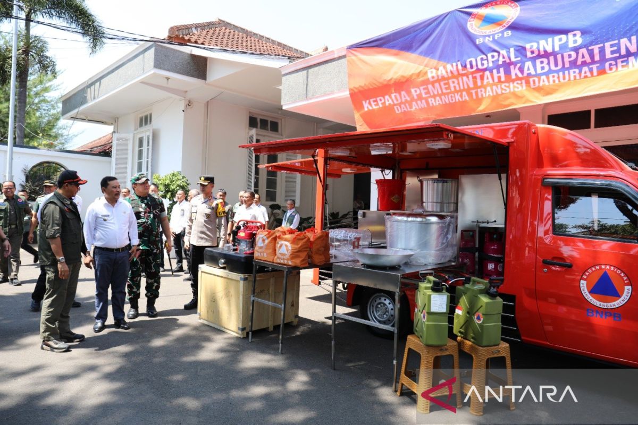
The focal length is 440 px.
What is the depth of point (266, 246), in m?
4.83
